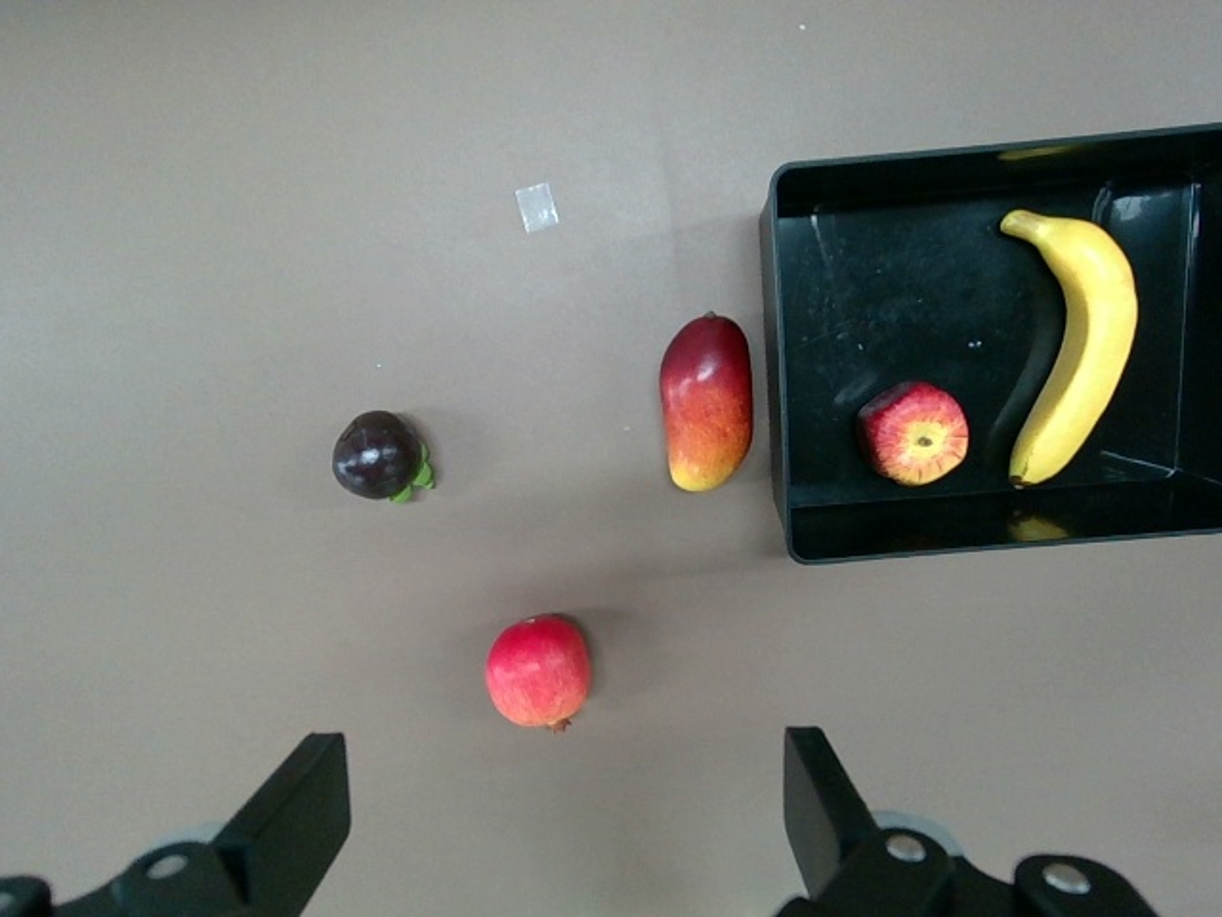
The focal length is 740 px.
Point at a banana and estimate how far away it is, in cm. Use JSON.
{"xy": [1083, 256], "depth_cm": 48.8}
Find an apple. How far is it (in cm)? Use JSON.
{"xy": [913, 425], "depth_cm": 48.0}
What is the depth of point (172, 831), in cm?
62.6
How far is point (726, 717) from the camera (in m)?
0.59
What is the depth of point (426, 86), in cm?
50.2
